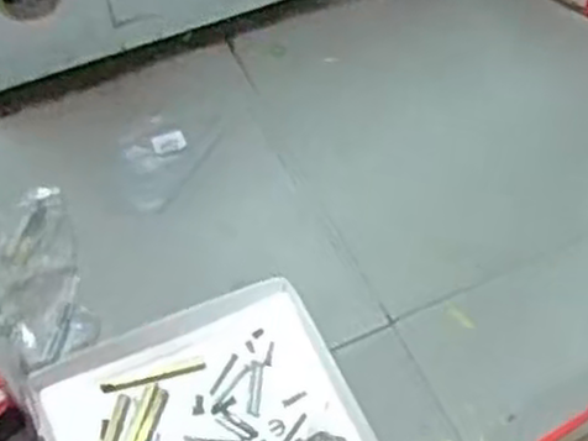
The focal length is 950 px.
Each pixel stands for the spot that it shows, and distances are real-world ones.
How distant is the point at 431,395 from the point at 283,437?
0.12 m

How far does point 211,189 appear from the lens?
35.93 inches

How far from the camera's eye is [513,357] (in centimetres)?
77.4

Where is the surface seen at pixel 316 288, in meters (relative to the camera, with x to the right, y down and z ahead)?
(0.021, 0.059, 0.830)

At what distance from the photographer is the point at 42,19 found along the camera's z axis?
89.5cm

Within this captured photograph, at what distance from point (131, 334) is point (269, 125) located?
253 millimetres

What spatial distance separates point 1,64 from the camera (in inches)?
35.29

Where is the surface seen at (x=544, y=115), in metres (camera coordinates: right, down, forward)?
(0.250, -0.105, 0.936)

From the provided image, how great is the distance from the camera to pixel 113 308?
2.723 feet

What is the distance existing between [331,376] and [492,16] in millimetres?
434

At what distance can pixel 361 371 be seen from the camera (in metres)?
0.78

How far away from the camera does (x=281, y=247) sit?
2.847 feet

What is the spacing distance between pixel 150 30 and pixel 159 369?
0.34m

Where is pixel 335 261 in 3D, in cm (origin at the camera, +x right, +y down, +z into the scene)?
(3.8, 3.7, 85.2)

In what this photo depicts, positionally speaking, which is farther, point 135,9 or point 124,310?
point 135,9

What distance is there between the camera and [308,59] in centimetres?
98.1

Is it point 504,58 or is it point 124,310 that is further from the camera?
point 504,58

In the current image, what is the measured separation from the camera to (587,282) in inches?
31.07

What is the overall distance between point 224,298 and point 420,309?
6.69 inches

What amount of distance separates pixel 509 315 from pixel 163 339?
0.958 ft
